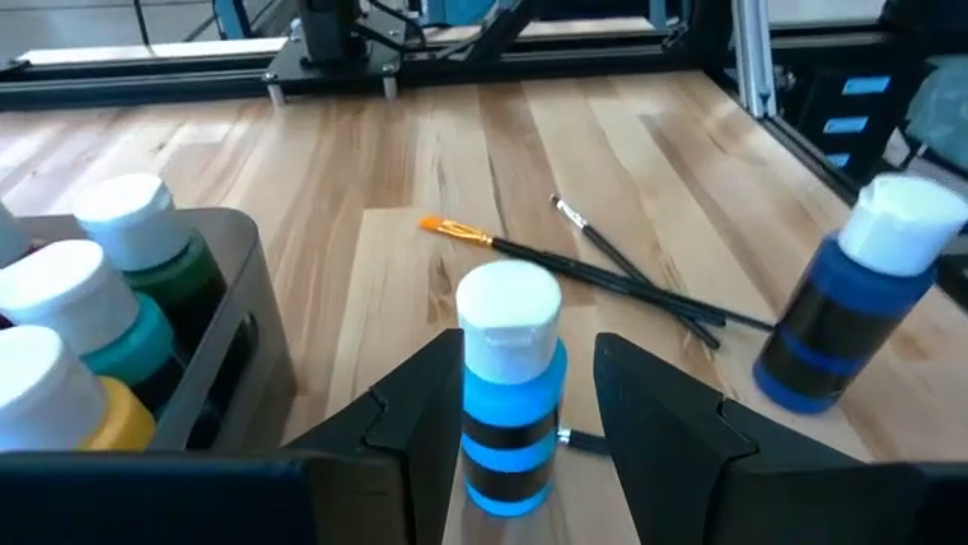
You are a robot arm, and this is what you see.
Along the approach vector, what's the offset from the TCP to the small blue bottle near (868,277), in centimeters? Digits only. 5.1
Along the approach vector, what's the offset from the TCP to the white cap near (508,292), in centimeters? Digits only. 1.5
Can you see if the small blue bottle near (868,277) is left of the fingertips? No
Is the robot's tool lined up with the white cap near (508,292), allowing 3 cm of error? Yes
